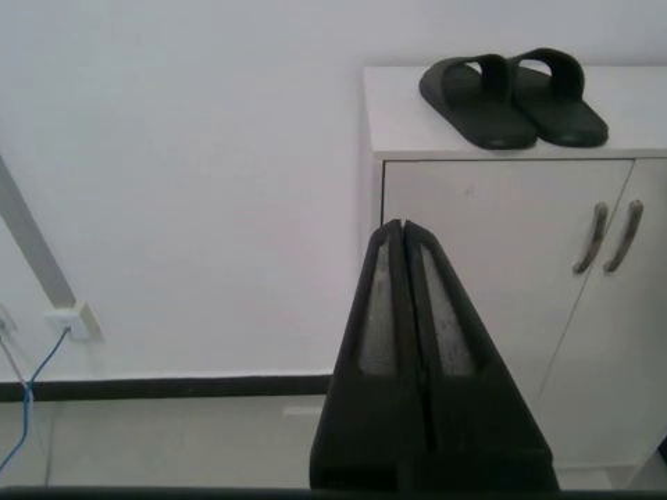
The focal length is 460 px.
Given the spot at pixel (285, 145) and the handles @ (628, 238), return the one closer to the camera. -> the handles @ (628, 238)
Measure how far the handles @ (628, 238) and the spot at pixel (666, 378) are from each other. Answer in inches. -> approximately 11.8 inches
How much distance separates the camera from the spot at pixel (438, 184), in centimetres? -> approximately 40.9 centimetres
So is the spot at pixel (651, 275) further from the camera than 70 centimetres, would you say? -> no
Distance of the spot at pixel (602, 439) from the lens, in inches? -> approximately 27.7 inches
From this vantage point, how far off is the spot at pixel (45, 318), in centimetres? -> approximately 83.8 centimetres
